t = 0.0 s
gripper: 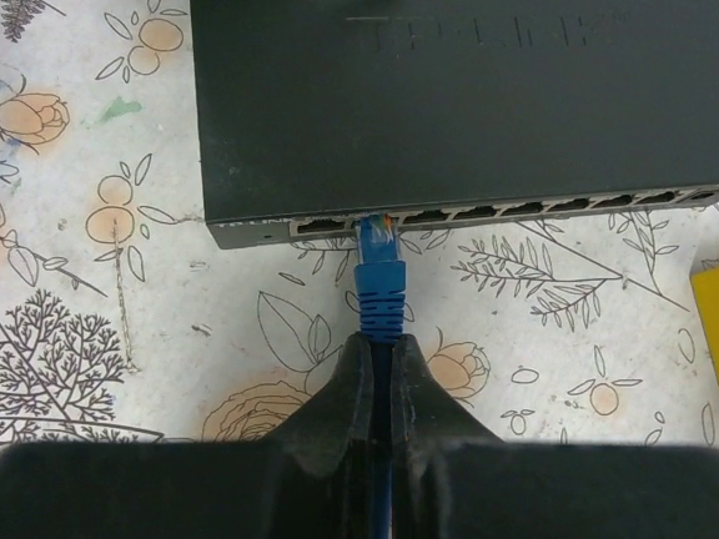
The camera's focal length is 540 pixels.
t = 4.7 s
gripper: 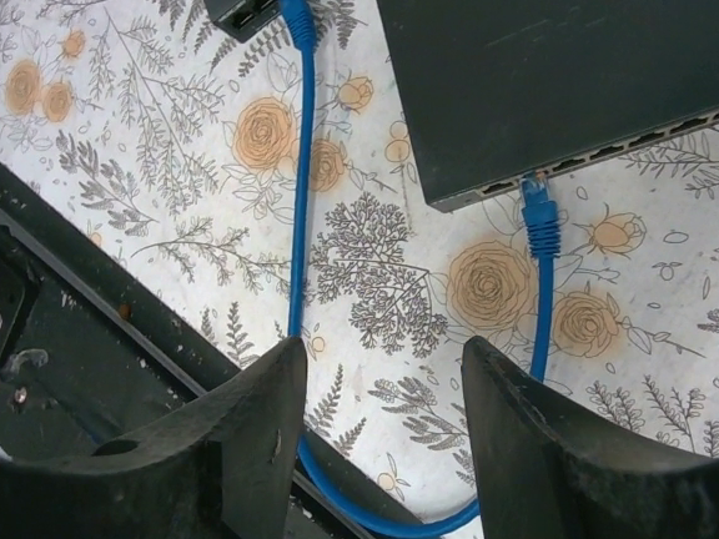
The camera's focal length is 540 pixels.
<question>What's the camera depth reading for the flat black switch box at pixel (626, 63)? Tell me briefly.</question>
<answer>The depth is 19.1 centimeters.</answer>
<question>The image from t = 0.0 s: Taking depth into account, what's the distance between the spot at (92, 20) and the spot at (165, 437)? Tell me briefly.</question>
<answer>They're about 12.4 centimeters apart.</answer>
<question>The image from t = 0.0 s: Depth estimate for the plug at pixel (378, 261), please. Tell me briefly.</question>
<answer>Its depth is about 13.7 centimeters.</answer>
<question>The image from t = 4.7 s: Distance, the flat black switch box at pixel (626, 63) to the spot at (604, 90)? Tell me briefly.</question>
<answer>About 1.2 centimeters.</answer>
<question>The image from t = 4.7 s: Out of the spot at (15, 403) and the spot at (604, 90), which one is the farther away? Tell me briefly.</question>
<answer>the spot at (15, 403)</answer>
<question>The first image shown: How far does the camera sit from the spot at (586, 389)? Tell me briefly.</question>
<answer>Approximately 15.7 centimeters.</answer>
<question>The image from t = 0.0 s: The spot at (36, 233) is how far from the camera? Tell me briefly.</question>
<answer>About 15.1 centimeters from the camera.</answer>
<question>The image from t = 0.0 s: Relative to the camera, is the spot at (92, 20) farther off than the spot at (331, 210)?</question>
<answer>yes</answer>
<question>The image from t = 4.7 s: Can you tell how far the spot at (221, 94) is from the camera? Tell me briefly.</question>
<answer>It's roughly 30.7 centimeters from the lens.</answer>
